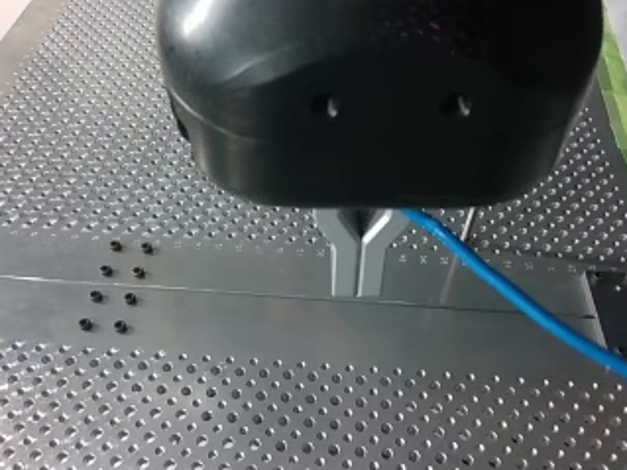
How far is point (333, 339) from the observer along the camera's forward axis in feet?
1.680

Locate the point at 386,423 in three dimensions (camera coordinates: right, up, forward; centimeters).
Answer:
(5.7, -14.7, 46.1)

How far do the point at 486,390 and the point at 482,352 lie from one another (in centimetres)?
3.4

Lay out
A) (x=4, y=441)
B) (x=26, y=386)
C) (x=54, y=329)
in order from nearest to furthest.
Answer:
(x=4, y=441) → (x=26, y=386) → (x=54, y=329)

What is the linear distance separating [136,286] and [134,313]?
0.097 ft

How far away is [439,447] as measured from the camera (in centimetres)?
44.9

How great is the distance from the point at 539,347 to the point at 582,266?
110 millimetres

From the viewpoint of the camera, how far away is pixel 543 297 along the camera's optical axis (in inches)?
21.55

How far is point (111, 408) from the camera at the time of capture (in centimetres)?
46.5

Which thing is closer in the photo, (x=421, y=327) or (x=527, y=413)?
(x=527, y=413)

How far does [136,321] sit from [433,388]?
26.0 centimetres

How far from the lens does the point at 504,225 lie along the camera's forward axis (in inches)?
23.92

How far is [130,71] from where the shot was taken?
775 mm

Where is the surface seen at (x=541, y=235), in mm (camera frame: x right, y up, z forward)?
(228, 0, 599)

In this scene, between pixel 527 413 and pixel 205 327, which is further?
pixel 205 327

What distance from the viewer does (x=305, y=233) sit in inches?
23.48

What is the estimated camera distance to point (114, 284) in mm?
546

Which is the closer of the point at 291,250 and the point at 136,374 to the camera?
the point at 136,374

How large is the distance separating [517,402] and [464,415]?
0.047 meters

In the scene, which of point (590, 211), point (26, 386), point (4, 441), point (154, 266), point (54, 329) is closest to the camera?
point (4, 441)

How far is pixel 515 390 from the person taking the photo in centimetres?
48.4

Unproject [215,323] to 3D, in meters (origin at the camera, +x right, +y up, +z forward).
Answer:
(-0.086, -0.078, 0.521)

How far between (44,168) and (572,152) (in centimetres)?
58.7
